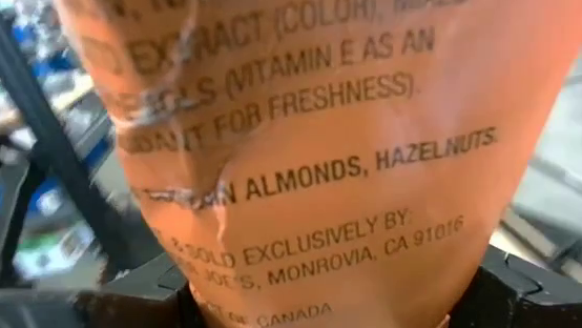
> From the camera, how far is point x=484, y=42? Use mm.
47 millimeters
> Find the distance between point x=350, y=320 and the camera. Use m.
0.061 meters
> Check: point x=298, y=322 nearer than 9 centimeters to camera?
yes
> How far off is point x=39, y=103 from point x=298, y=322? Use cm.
56.0 centimeters
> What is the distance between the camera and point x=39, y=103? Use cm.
47.8 centimeters
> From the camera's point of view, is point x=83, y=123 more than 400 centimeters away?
no
